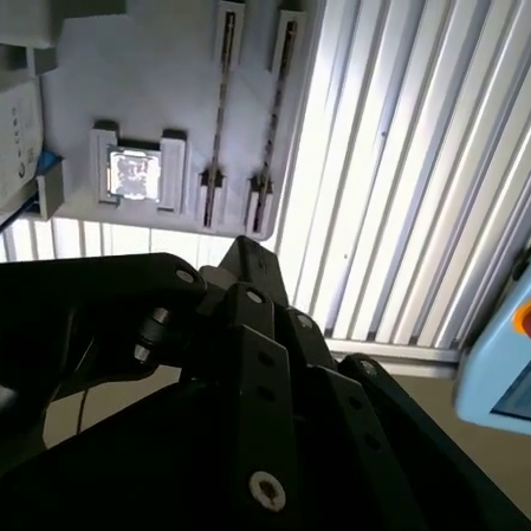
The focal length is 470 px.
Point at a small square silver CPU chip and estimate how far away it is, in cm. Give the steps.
Pixel: (133, 168)
Opposite edges: (108, 172), (160, 175)
Apparent size = sqrt((160 - 108)^2 + (175 - 172)^2) = 52 px
Real size: about 3.7 cm
Distance from the camera = focal length * real size / apparent size = 470 * 3.7 / 52 = 33.4 cm
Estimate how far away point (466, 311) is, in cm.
40.9
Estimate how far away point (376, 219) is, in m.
0.363
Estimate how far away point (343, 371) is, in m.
0.116
